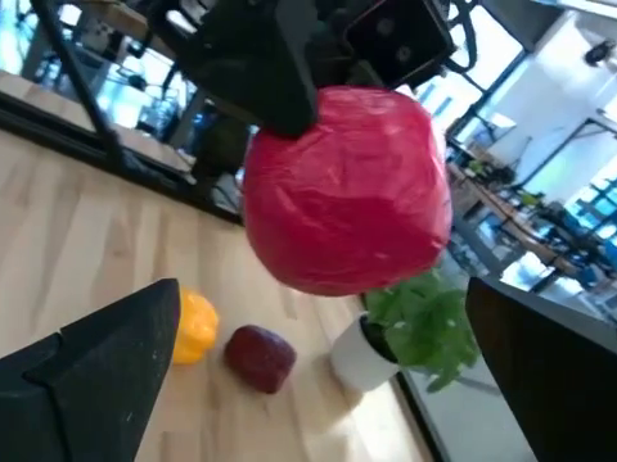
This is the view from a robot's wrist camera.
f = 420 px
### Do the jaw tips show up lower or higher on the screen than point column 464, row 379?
higher

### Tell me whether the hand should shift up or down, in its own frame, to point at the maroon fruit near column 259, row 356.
down

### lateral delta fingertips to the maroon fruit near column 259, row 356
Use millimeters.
left 53 mm

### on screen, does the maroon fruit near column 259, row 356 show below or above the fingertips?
below

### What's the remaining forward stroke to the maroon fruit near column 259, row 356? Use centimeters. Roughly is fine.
about 30 cm

